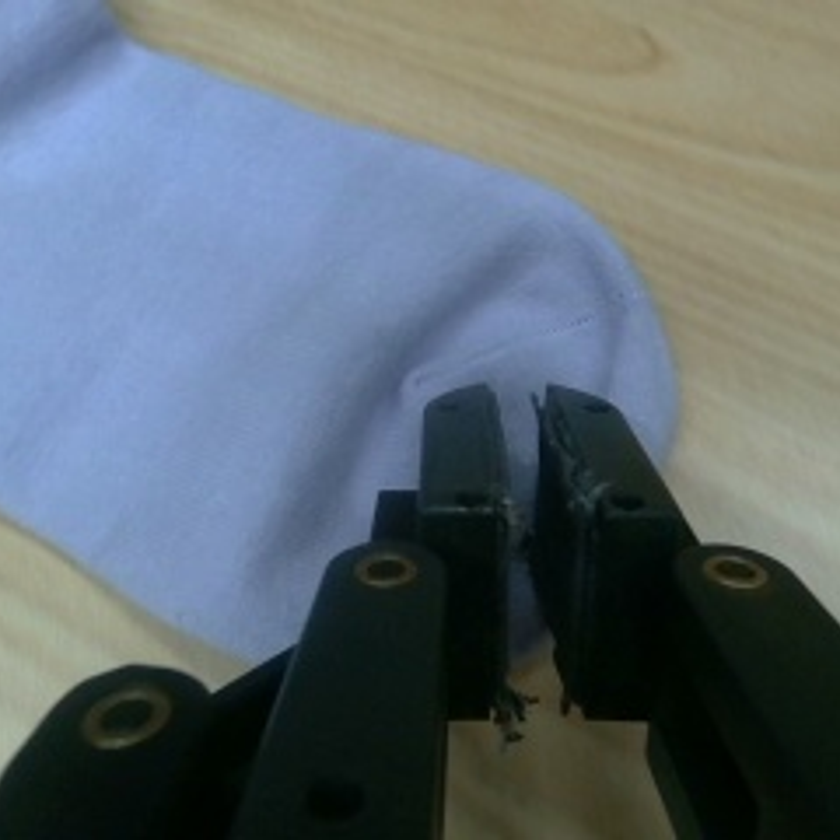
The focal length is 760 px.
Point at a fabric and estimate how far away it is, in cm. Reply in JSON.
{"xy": [134, 288], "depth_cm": 10.5}
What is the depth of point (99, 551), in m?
0.11
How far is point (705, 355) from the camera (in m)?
0.12
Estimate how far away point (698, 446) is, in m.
0.12
